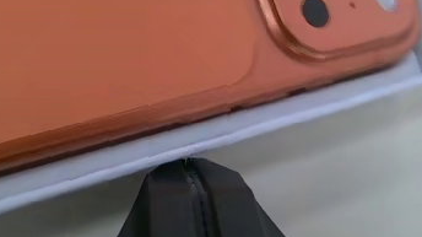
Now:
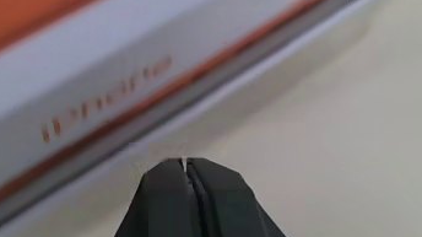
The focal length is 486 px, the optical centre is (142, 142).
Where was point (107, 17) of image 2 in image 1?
moved
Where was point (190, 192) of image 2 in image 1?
on the gripper
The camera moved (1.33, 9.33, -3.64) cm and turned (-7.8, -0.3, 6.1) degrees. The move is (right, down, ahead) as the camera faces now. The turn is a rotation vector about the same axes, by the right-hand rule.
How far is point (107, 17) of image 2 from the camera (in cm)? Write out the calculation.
Match in image 1: it moved, so can't triangulate
Estimated depth ≈ 8.4 cm
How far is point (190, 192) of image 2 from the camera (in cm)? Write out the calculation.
Match in image 1: it moves with the camera, so can't triangulate
Estimated depth ≈ 8.1 cm
